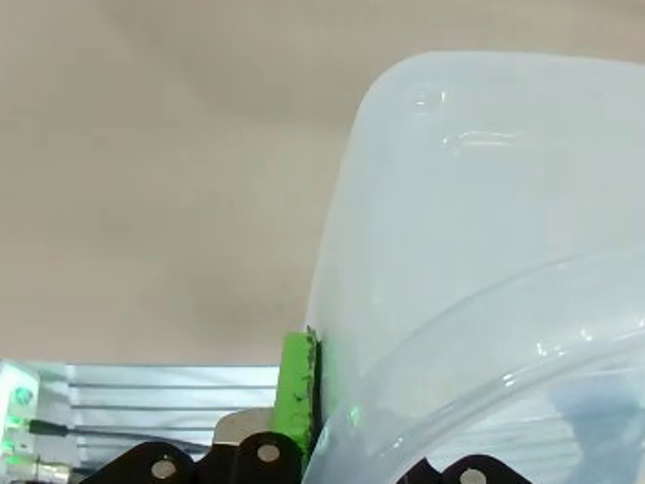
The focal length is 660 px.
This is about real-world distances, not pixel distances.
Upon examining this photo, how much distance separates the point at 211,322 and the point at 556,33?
0.787 ft

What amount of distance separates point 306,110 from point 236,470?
0.732 feet

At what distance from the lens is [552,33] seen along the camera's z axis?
0.302 metres

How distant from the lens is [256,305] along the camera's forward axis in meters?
0.366

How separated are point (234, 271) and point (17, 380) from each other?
0.978 ft

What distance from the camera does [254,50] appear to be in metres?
0.283

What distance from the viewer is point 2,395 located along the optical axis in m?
0.503

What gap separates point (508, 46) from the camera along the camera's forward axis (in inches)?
11.86

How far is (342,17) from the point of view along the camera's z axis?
28.1 centimetres

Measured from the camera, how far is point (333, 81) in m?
0.298

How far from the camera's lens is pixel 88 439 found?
582 millimetres

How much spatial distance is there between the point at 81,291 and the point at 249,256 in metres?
0.093

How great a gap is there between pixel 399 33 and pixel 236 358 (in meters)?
0.208

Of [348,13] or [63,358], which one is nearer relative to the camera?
[348,13]

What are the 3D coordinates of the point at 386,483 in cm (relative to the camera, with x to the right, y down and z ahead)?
(1.0, 3.7, 9.8)

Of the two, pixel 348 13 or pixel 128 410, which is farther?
pixel 128 410

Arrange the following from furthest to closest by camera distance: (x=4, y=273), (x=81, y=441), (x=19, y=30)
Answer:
(x=81, y=441) → (x=4, y=273) → (x=19, y=30)

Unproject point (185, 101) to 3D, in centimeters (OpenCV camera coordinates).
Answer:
(-6.2, -6.4, 29.0)

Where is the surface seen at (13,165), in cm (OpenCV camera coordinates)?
(-14.7, -3.6, 29.2)

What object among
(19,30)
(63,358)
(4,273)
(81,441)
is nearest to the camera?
(19,30)

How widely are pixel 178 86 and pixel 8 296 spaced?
0.154 metres

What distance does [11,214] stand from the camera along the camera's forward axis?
306 mm
